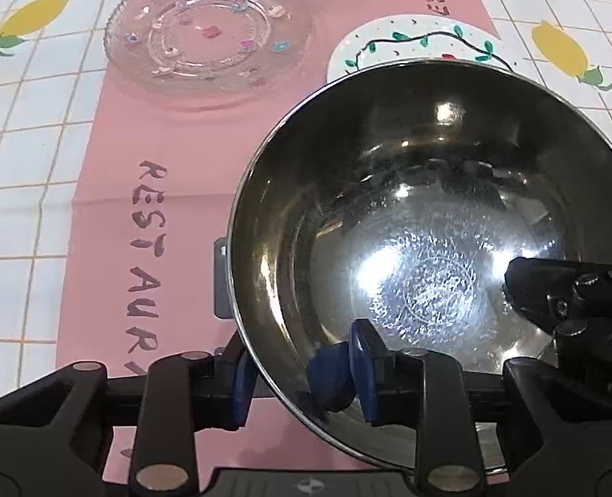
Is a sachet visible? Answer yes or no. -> No
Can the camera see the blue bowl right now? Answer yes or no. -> No
